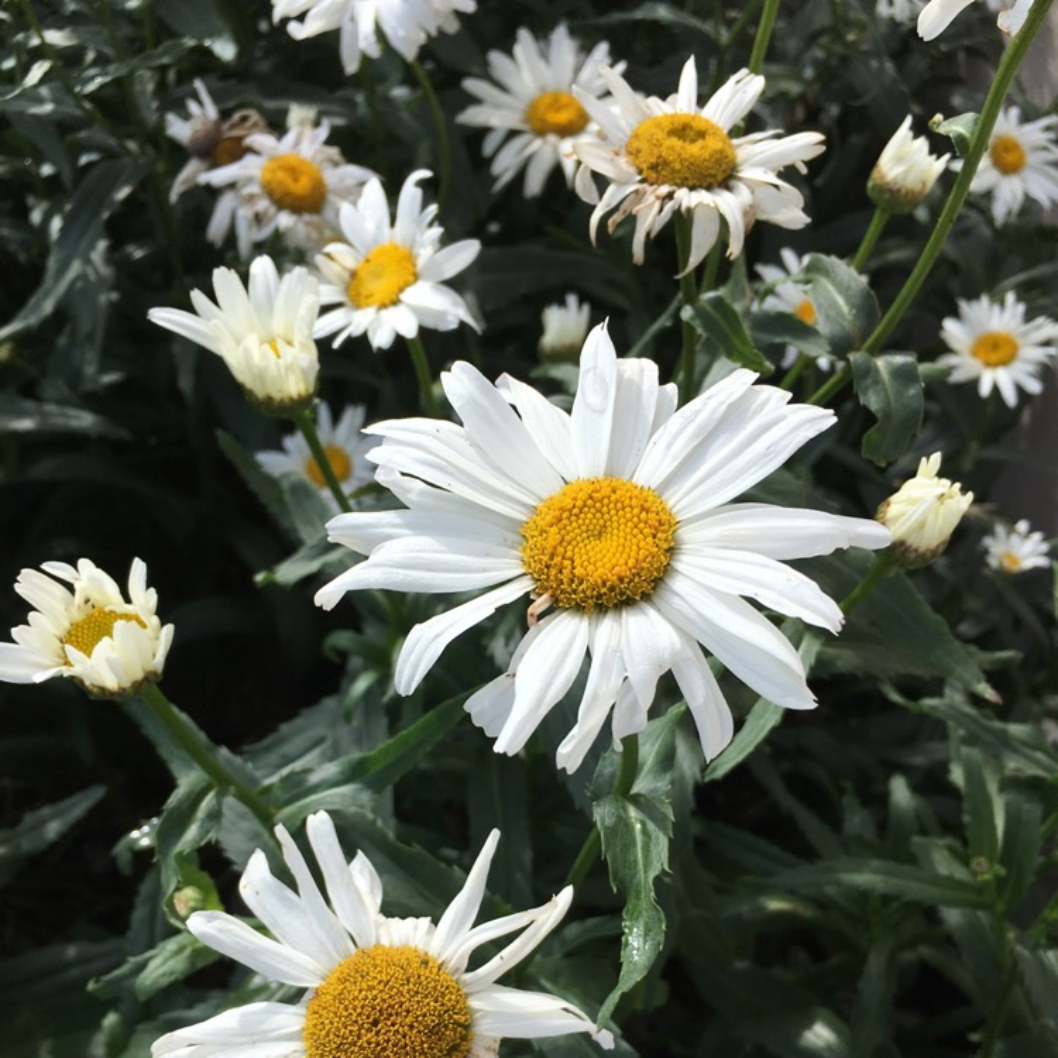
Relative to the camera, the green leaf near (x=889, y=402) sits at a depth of 33.1 cm.
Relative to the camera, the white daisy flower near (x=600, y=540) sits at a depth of 27.9 cm.
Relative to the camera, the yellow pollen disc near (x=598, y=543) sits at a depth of 27.9 cm.
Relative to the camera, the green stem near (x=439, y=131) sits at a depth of 43.8 cm.
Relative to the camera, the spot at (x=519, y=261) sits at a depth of 47.6 cm.
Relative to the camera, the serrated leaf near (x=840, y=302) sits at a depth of 34.7 cm.
